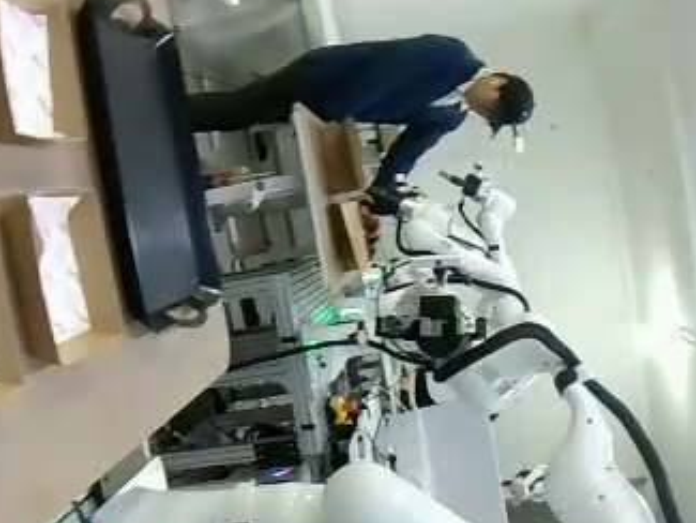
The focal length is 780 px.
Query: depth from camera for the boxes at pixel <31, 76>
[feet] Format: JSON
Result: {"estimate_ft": 2.2}
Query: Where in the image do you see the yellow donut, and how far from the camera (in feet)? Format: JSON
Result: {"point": null, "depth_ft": null}
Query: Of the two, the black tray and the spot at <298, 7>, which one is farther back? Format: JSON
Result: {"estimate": "spot at <298, 7>"}
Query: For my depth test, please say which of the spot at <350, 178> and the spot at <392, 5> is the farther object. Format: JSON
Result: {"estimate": "spot at <392, 5>"}
